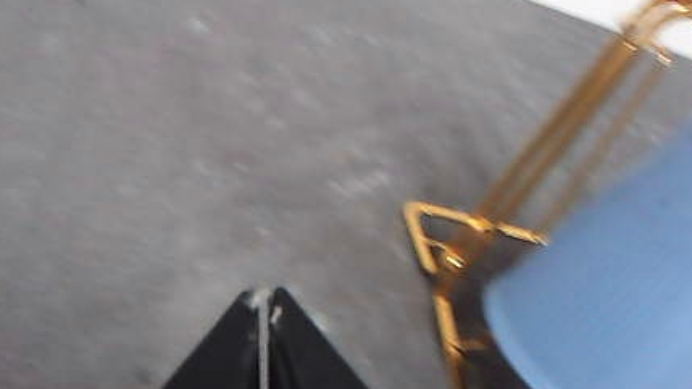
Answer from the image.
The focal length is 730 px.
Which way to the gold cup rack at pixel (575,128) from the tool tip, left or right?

right

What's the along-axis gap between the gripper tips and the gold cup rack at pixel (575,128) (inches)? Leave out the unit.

7.1

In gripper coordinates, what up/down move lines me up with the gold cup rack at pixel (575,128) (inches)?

down by 1.2

